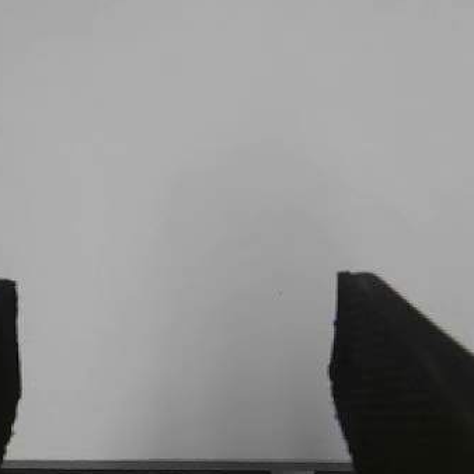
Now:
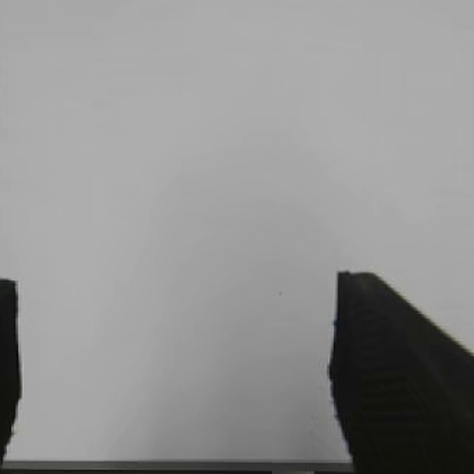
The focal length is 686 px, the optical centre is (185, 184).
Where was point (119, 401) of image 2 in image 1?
[120, 402]
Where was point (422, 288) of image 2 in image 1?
[422, 288]
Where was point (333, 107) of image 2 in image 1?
[332, 107]
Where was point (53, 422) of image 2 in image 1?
[54, 423]
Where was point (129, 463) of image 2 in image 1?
[130, 464]
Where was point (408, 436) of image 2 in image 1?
on the gripper
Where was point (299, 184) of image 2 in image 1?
[299, 184]
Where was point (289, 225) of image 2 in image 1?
[289, 225]
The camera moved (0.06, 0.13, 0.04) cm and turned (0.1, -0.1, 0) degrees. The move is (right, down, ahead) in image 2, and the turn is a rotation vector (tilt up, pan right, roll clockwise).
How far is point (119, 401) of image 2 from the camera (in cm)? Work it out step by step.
Match in image 1: (120, 402)
Lens distortion: small
Corrected for the turn = (120, 402) rotated by (-0.1, 0.1, 0) degrees = (121, 403)
Parallax in x = 121 - 119 = 2 px, too small to triangulate
Depth by eye ≈ 34.8 cm
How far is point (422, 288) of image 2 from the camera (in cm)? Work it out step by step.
Match in image 1: (422, 288)
Lens distortion: small
Corrected for the turn = (422, 288) rotated by (-0.1, 0.1, 0) degrees = (423, 289)
Parallax in x = 423 - 422 = 1 px, too small to triangulate
Depth by eye ≈ 38.7 cm
